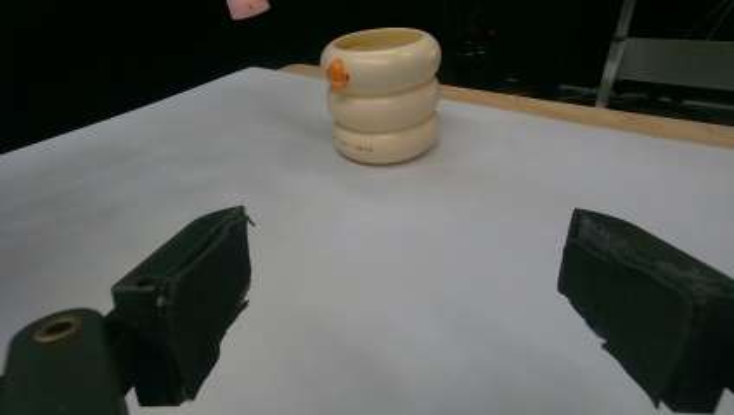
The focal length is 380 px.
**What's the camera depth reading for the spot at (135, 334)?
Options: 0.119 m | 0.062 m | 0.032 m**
0.062 m

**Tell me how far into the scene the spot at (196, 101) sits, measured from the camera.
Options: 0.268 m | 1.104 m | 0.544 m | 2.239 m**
0.544 m

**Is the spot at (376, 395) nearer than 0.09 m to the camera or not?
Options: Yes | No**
No

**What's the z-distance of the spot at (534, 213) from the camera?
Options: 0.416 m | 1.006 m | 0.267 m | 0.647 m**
0.267 m

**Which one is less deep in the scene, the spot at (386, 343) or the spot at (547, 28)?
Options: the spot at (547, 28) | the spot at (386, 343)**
the spot at (386, 343)

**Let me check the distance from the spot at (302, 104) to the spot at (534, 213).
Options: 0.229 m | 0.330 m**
0.330 m

